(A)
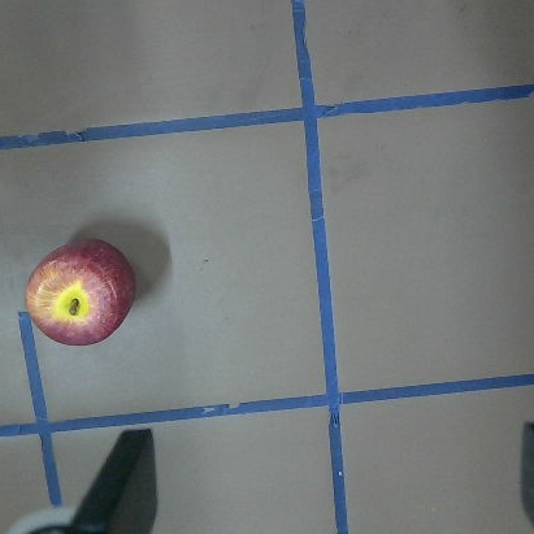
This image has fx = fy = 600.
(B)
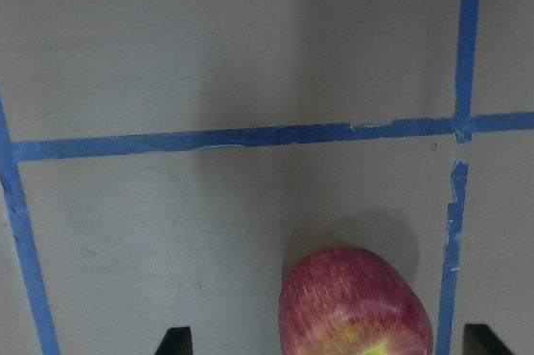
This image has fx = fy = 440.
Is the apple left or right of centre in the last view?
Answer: right
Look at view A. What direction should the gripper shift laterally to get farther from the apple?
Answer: right
